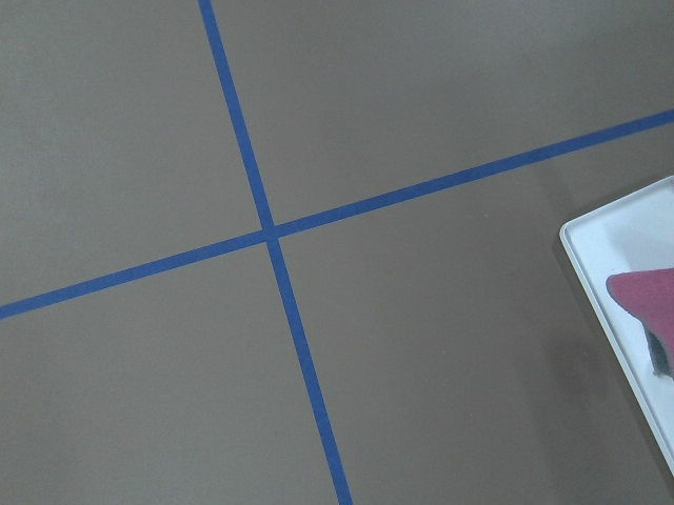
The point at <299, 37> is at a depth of 40.0 centimeters.
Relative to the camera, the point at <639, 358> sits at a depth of 37.0 centimeters.
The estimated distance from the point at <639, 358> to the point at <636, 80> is 21.9 centimeters.
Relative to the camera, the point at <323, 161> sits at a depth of 39.0 centimeters.
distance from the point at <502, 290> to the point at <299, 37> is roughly 26.0 centimeters
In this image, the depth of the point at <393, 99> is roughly 39.3 centimeters.
